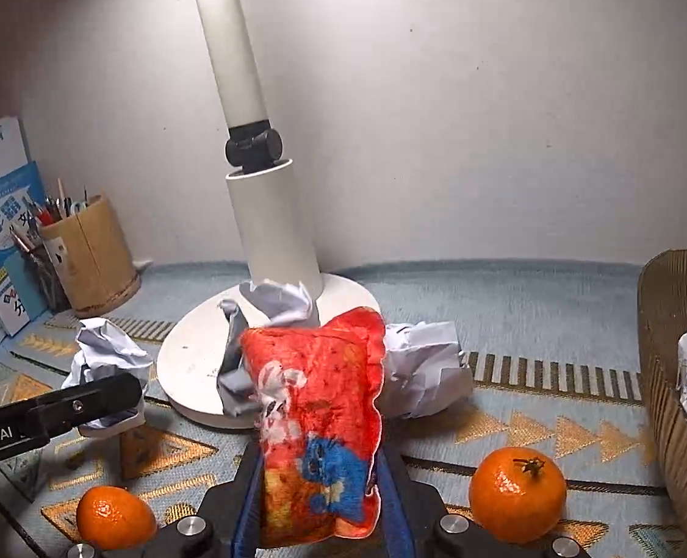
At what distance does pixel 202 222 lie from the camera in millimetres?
356

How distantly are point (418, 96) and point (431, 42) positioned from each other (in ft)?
0.137

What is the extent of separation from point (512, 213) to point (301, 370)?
21.1 centimetres

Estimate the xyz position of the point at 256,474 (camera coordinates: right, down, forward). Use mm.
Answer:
(-23, 52, 88)

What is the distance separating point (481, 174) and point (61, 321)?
1.537 ft

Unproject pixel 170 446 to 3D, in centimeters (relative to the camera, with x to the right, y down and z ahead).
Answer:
(-9.9, 9.2, 18.1)

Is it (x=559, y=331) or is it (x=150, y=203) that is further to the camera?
(x=150, y=203)

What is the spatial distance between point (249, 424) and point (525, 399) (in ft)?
0.496

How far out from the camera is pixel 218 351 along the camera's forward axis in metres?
0.230

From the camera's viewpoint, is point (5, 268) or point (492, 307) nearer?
point (492, 307)

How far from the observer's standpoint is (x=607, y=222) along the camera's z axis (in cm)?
22.2

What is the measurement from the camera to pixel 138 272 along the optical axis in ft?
1.352

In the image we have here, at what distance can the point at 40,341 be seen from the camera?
32.9cm

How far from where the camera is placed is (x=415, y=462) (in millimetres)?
157

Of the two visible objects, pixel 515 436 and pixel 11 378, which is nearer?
pixel 515 436

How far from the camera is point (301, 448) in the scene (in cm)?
9.6

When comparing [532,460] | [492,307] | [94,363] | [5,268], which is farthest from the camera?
[5,268]

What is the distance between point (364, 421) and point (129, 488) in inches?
5.85

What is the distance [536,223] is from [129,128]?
0.386 metres

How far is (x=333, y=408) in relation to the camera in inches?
4.08

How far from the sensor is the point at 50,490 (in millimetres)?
151

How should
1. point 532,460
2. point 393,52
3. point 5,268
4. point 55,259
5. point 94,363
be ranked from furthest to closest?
1. point 5,268
2. point 55,259
3. point 393,52
4. point 94,363
5. point 532,460

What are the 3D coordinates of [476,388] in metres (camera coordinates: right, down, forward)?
(0.075, 0.058, 0.194)
